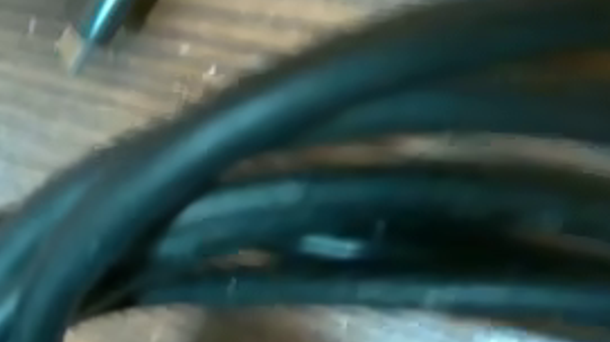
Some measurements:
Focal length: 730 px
Question: Let me know the depth of pixel (604, 127). In mm, please.
Answer: Approximately 86 mm.

Question: Tell me the distance from the viewpoint to pixel (588, 185). In mm, please.
Answer: I'd estimate 91 mm.

Question: What distance is pixel (390, 77) from the camera at? In mm, please.
Answer: The camera is 84 mm from pixel (390, 77).

Question: If you stretched a string from pixel (604, 127) straight to pixel (588, 185), how long would it be? In mm, please.
Answer: I get 8 mm.

Question: what is distance of pixel (552, 192) to the camera
In mm, please.
Answer: 91 mm from the camera.

Question: Is pixel (145, 192) more distant from the camera than 39 mm? Yes or no?
Answer: yes

